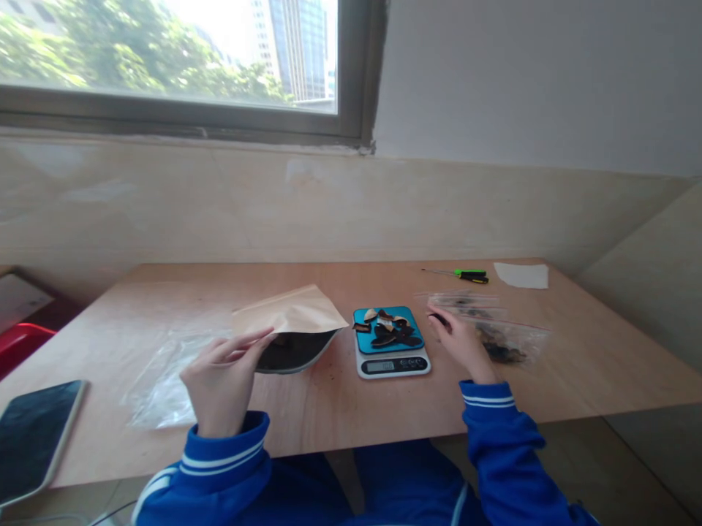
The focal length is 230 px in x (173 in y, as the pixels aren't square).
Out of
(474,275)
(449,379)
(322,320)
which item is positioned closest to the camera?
(322,320)

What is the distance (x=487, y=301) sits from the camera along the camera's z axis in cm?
51.2

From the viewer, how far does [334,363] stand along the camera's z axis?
43.4cm

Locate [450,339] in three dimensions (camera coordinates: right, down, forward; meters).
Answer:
(0.153, 0.156, 0.343)

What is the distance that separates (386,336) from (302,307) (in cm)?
17.9

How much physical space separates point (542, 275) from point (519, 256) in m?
0.109

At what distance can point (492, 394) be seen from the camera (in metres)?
0.281

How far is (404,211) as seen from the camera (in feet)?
1.930

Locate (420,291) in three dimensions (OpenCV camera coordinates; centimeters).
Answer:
(18.6, 10.2, 60.2)

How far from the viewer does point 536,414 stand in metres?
0.352

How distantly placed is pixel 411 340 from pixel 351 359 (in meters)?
0.123

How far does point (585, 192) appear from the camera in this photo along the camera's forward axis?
0.588 metres

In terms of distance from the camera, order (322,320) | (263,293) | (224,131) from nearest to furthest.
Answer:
(322,320)
(224,131)
(263,293)

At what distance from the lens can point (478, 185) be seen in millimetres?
541

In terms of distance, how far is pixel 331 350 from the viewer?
1.494 feet

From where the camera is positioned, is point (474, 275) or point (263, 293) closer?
point (263, 293)

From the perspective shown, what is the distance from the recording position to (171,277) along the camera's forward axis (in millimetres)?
649

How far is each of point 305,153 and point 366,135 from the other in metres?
0.126

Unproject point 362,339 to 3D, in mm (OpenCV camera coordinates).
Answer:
(23, 195, 444)

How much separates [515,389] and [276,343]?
432 millimetres

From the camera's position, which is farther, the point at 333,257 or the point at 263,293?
the point at 333,257

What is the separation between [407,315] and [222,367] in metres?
0.353
